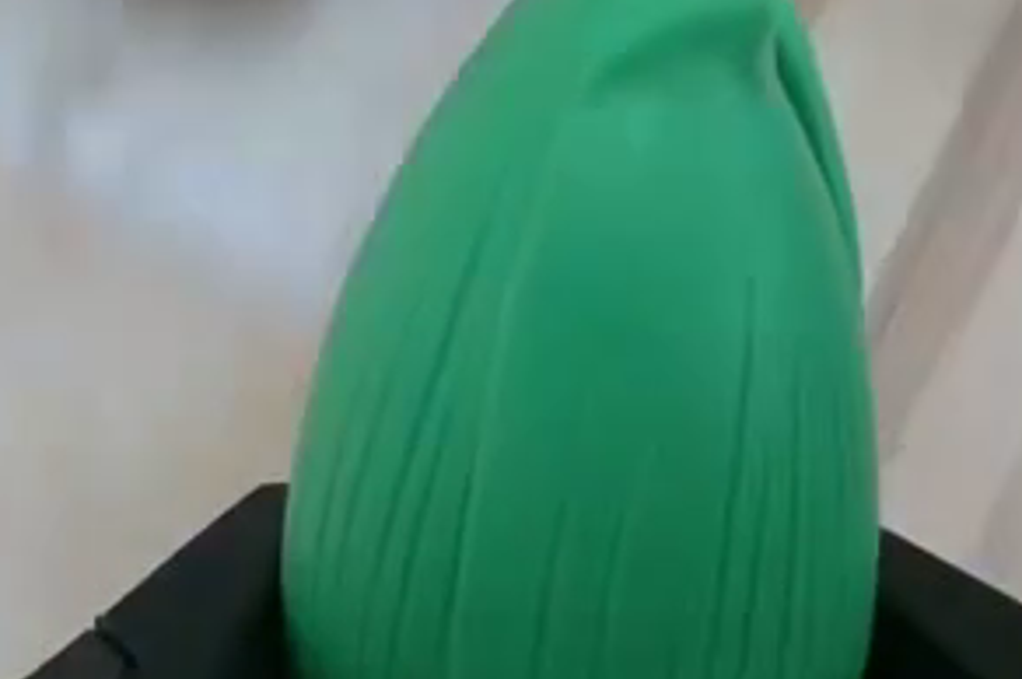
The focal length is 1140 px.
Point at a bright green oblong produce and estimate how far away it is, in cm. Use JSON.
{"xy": [586, 498], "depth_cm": 7.1}
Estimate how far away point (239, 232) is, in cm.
21.0
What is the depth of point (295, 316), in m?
0.211
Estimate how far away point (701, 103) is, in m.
0.072
